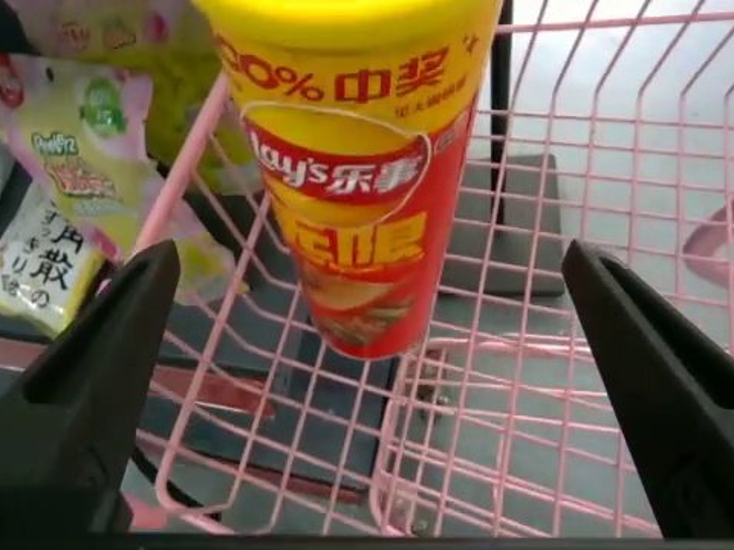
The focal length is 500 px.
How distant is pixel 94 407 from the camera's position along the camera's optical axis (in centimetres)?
7.5

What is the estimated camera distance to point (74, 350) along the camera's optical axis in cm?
8.1

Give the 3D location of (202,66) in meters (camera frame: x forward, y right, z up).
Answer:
(0.346, -0.117, 0.148)

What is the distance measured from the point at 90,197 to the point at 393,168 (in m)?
0.308

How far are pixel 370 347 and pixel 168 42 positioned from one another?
259mm

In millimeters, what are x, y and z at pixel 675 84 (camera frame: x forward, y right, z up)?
(1138, 665, 414)

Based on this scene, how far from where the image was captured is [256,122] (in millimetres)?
117

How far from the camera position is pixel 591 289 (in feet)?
0.371

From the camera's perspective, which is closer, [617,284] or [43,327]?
[617,284]

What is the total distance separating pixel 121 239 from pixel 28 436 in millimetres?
339

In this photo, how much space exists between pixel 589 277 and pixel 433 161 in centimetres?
4.6

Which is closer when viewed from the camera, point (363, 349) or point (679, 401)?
point (679, 401)

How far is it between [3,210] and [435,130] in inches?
23.59

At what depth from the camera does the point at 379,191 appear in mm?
130

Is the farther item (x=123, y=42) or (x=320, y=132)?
(x=123, y=42)

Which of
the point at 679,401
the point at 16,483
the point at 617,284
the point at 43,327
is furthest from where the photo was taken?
the point at 43,327

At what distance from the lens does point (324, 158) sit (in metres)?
0.117

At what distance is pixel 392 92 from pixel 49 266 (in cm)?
46.1

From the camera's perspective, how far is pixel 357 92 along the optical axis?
0.099 m

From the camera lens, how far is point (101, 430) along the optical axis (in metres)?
0.078

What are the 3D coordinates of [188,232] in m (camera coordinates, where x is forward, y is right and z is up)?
(0.340, -0.124, 0.029)

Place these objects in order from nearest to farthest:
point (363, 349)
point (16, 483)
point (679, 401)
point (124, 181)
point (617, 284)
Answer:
point (16, 483)
point (679, 401)
point (617, 284)
point (363, 349)
point (124, 181)

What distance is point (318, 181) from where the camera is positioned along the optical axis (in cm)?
12.6
